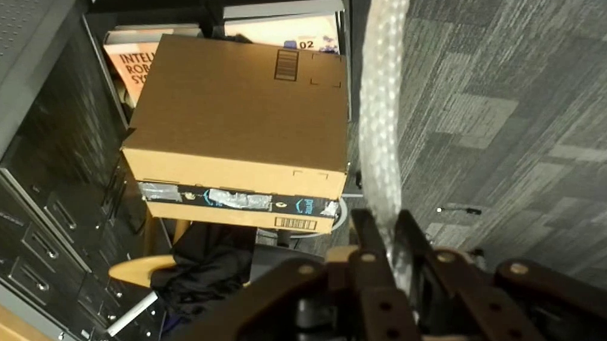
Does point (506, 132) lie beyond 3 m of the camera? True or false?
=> False
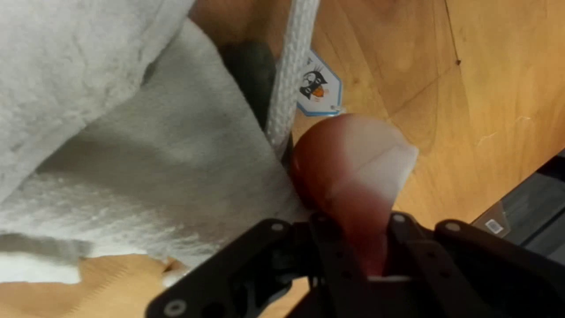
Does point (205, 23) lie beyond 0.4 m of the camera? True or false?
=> False
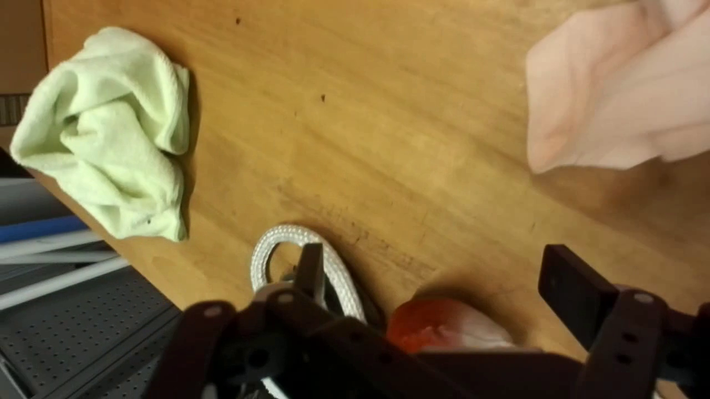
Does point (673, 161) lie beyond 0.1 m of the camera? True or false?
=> True
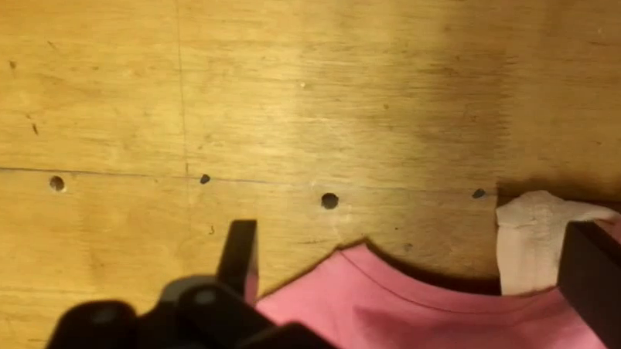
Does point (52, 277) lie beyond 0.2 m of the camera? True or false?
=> True
